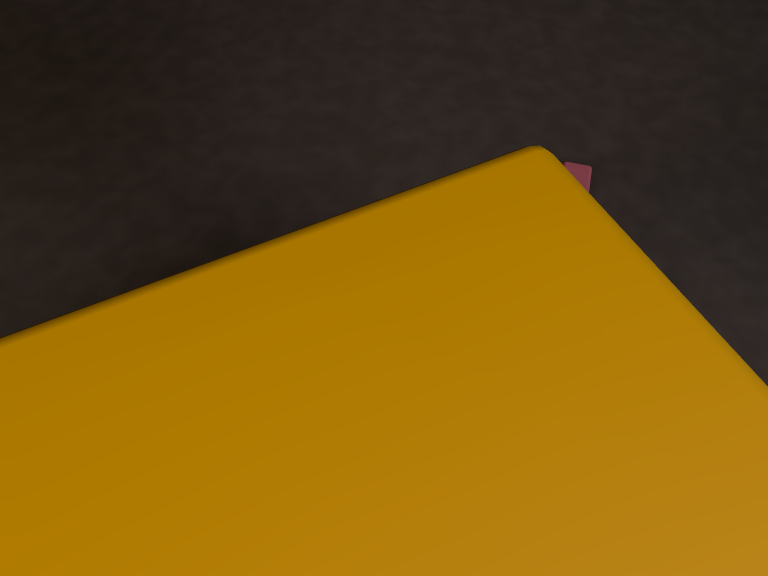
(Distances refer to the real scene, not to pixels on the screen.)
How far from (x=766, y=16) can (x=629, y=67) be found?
0.37 m

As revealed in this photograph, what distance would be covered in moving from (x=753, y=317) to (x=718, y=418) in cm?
70.8

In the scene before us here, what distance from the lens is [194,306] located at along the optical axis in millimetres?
392

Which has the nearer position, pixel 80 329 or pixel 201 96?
pixel 80 329

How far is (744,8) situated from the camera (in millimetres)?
1420

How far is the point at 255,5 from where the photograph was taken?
1.42 meters

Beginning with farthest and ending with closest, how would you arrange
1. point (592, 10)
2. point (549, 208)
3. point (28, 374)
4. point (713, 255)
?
point (592, 10)
point (713, 255)
point (549, 208)
point (28, 374)

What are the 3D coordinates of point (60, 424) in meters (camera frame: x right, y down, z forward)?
(-0.171, 0.072, 0.348)

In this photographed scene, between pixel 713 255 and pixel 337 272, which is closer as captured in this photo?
pixel 337 272

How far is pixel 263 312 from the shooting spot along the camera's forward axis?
15.32 inches

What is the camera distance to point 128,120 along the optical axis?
1207mm

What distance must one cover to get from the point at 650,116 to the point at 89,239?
1004 mm

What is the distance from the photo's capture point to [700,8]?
4.657 feet

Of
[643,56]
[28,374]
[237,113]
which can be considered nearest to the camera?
[28,374]

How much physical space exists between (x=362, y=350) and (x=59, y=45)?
1.28 m

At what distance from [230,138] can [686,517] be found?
1.03 metres

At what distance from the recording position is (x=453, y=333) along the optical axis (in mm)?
381

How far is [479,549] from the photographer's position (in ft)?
1.02

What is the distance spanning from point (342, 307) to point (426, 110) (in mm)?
906

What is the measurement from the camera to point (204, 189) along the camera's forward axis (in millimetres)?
1106

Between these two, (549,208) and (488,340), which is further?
(549,208)

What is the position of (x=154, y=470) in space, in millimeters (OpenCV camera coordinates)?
(-116, 93, 333)

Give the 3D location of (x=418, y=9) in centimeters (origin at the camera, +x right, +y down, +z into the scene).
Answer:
(7.4, -60.0, 141.6)
